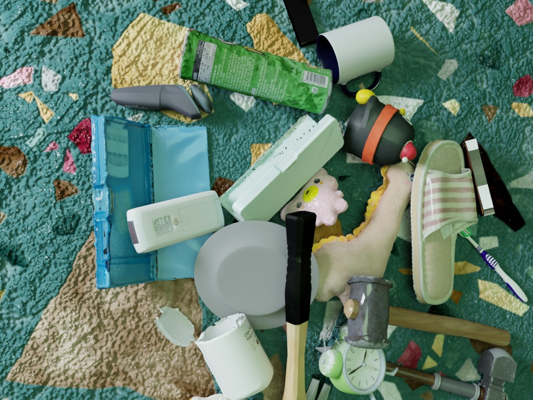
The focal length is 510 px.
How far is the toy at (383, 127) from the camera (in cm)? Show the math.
Opposite edges: (371, 90), (371, 164)
Real size parallel to the image plane ~ 11.3 cm
Size in the image = 164 - 90 = 74 px
Distance = focal length * real size / size in the image = 510 * 11.3 / 74 = 77.9 cm
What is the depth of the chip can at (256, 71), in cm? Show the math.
Opposite edges: (181, 52), (329, 95)
Real size parallel to the image plane ~ 23.0 cm
Size in the image = sqrt((329 - 181)**2 + (95 - 52)**2) = 154 px
Distance = focal length * real size / size in the image = 510 * 23.0 / 154 = 76.2 cm
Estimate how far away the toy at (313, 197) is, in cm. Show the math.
Opposite edges: (326, 171), (281, 219)
Real size parallel to the image plane ~ 9.9 cm
Size in the image = sqrt((326 - 281)**2 + (219 - 171)**2) = 66 px
Distance = focal length * real size / size in the image = 510 * 9.9 / 66 = 76.5 cm
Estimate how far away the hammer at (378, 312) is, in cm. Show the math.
Opposite edges: (345, 338), (510, 338)
Real size parallel to the image plane ~ 24.9 cm
Size in the image = 510 - 345 = 165 px
Distance = focal length * real size / size in the image = 510 * 24.9 / 165 = 77.0 cm
